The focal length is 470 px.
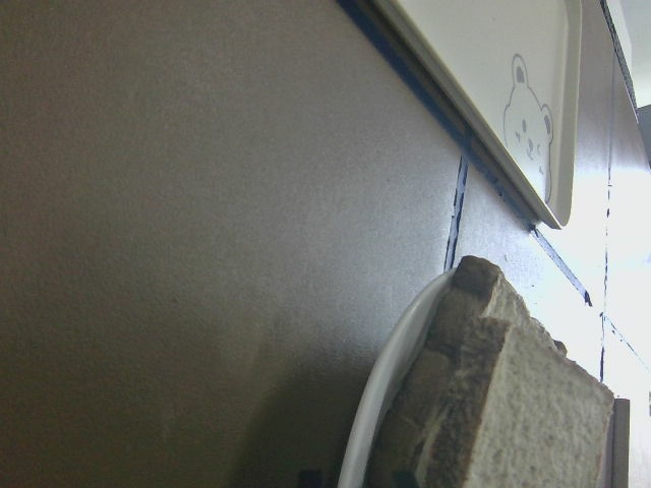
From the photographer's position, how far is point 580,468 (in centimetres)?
19.0

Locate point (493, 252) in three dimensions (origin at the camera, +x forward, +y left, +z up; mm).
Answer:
(307, -109, -4)

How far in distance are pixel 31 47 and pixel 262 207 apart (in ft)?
0.250

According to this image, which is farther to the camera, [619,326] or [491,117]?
[619,326]

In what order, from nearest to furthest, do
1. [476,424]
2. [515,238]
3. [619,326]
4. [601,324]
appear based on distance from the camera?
[476,424]
[515,238]
[601,324]
[619,326]

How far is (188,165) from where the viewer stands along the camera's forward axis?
0.138m

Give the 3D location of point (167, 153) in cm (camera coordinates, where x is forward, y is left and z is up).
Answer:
(13.3, 4.5, 2.6)

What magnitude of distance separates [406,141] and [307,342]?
0.370ft

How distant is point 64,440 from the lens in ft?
0.363

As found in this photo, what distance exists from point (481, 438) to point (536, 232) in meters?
0.266

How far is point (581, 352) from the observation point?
1.530 feet

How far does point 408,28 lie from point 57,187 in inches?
6.59

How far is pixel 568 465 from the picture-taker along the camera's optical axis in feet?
0.602

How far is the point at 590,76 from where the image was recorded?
54.1 centimetres

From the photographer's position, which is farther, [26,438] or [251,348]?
[251,348]

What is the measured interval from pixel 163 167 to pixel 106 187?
17 millimetres

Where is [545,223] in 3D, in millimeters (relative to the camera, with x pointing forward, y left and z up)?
(371, -172, 18)

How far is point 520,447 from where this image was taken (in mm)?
160

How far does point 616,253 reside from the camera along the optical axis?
615 millimetres

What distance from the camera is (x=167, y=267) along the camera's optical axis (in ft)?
0.433

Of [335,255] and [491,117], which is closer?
[335,255]

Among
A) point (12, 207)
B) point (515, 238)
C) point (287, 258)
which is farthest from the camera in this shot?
point (515, 238)

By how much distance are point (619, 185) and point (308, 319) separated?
0.638 m
